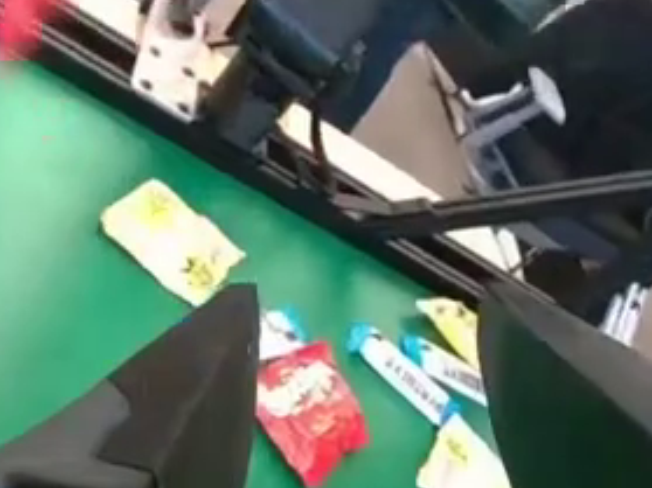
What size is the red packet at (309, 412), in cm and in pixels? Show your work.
Real size ≈ 6.6 cm
Opposite edges: (281, 358), (336, 464)
Size in pixels = sqrt((336 - 281)^2 + (464 - 358)^2) = 119 px
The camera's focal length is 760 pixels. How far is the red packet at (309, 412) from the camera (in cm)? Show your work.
Depth = focal length * real size / size in pixels = 760 * 6.6 / 119 = 42.2 cm
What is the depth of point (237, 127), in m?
0.551
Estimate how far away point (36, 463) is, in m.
0.058
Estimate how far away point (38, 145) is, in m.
0.452
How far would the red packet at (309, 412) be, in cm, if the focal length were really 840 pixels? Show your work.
Depth = focal length * real size / size in pixels = 840 * 6.6 / 119 = 46.6 cm
